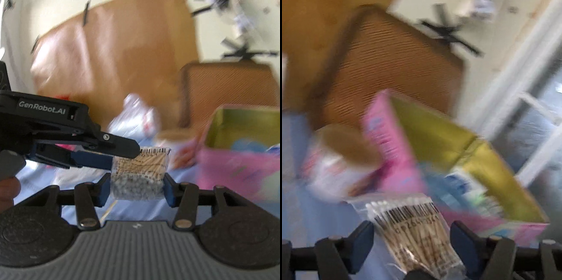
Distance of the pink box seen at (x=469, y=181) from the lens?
Around 404 millimetres.
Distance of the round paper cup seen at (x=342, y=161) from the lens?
Around 238 millimetres.
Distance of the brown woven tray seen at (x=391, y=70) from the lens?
Around 465 millimetres.
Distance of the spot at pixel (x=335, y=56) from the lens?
Around 392 millimetres.
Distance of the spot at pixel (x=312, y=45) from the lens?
Around 387 millimetres.
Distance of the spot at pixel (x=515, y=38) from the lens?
Around 651 millimetres.
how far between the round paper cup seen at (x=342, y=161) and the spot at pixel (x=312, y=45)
Around 274 millimetres.
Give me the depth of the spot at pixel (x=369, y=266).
Around 203 millimetres.
